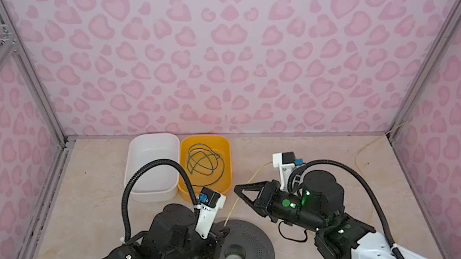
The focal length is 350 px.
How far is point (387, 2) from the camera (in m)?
0.917
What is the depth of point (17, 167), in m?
1.019
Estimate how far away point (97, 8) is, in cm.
92.0
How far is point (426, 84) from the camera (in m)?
1.066
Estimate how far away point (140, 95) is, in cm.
113.5
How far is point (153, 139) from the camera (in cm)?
114.2
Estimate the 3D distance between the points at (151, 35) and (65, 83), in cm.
33.1
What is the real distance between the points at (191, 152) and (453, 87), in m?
0.785
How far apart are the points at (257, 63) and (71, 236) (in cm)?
75.1
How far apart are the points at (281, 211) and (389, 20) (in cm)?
65.5
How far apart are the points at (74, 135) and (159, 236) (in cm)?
83.8
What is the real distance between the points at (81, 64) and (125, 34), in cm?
17.2
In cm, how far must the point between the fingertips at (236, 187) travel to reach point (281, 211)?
12.4
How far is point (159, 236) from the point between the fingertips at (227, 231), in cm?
23.2
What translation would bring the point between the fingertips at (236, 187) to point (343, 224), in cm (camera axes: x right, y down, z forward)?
18.2, 5.8, -14.2
